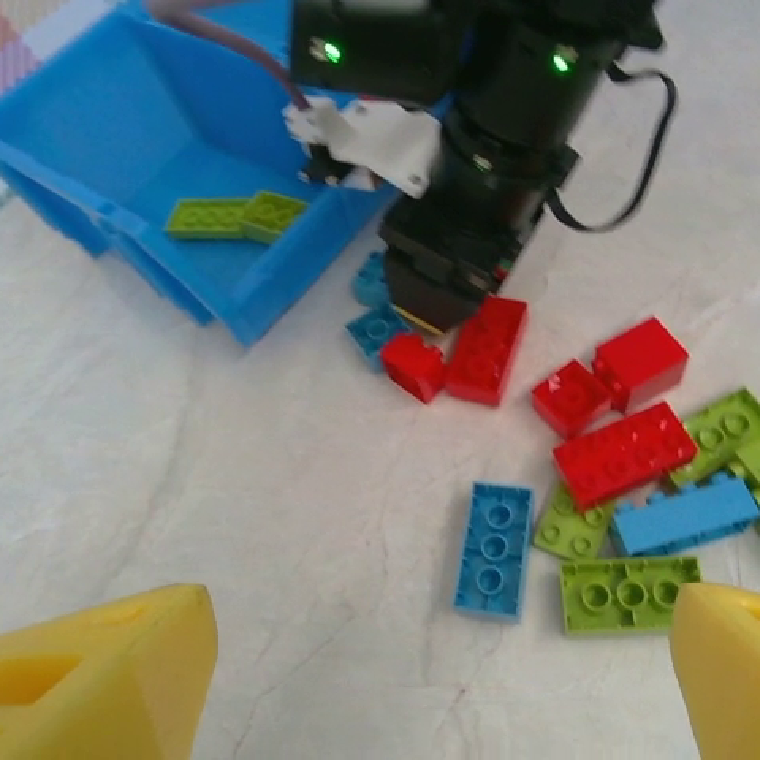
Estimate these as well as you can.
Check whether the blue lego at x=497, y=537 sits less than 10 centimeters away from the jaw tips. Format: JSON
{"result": false}
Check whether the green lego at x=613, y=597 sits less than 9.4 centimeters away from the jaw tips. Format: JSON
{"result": false}
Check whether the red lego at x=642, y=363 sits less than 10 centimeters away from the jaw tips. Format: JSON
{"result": false}
